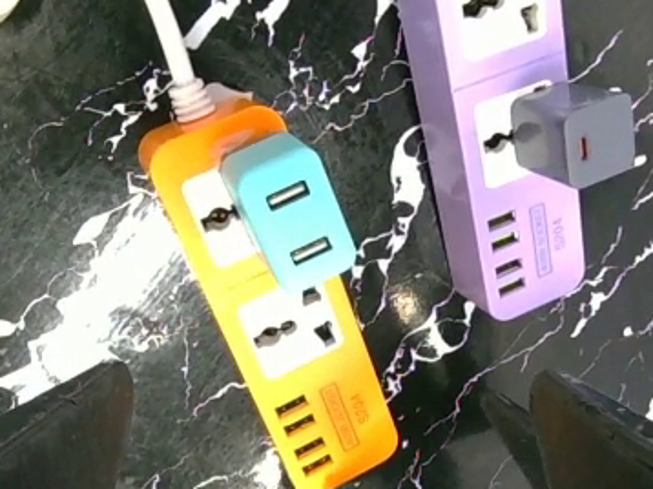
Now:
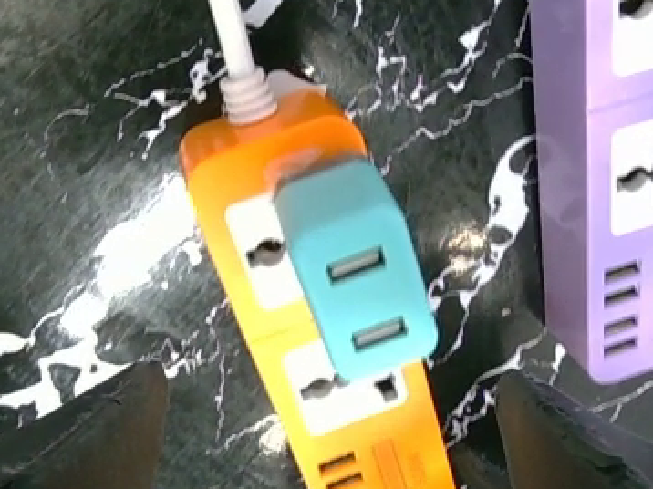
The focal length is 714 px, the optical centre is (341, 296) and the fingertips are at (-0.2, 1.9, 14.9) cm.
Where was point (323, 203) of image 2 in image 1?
[258, 157]
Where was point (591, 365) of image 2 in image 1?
[491, 305]
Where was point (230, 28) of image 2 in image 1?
[174, 47]
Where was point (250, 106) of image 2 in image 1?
[193, 106]
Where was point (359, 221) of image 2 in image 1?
[287, 160]
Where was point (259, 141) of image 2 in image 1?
[203, 128]
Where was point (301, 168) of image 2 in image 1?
[239, 144]
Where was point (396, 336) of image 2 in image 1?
[324, 251]
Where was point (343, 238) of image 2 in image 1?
[276, 173]
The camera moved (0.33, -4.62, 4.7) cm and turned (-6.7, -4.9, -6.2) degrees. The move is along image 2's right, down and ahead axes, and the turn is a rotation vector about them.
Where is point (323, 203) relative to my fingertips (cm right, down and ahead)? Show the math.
Match in image 1: (258, 157)
Lens distortion: small
With the camera's turn undone = (258, 157) rotated by (6.7, 4.9, 6.2) degrees = (338, 64)
Disparity in y = 64 - 203 = -139 px
Pixels from centre = 64 - 296 = -232 px
Depth = (focal length · move down - pixels from centre · move ahead) / disparity = (714 · (-4.62) - (-232) · 4.7) / (-139) = (-3298.68 - (-1090.4)) / (-139) = -2208.28 / (-139) = 15.9 cm
Right of the camera = (x - centre x) · depth / focal length = (323 - 341) · 15.9 / 714 = -0.4 cm
Down from the camera = (y - centre y) · depth / focal length = (203 - 296) · 15.9 / 714 = -2.1 cm
Offset = (right, down, depth) - fingertips = (-0.4, -2.1, 15.9) - (-0.2, 1.9, 14.9) = (-0.2, -4.0, 1.0) cm
Between the fingers? no
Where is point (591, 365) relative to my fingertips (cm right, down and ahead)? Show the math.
Match in image 1: (491, 305)
Lens distortion: small
With the camera's turn undone = (491, 305) rotated by (6.7, 4.9, 6.2) degrees = (559, 241)
Disparity in y = 241 - 365 = -124 px
Pixels from centre = 241 - 296 = -55 px
Depth = (focal length · move down - pixels from centre · move ahead) / disparity = (714 · (-4.62) - (-55) · 4.7) / (-124) = (-3298.68 - (-258.5)) / (-124) = -3040.18 / (-124) = 24.5 cm
Right of the camera = (x - centre x) · depth / focal length = (591 - 341) · 24.5 / 714 = 8.6 cm
Down from the camera = (y - centre y) · depth / focal length = (365 - 296) · 24.5 / 714 = 2.4 cm
Offset = (right, down, depth) - fingertips = (8.6, 2.4, 24.5) - (-0.2, 1.9, 14.9) = (8.8, 0.5, 9.6) cm
Between the fingers? no
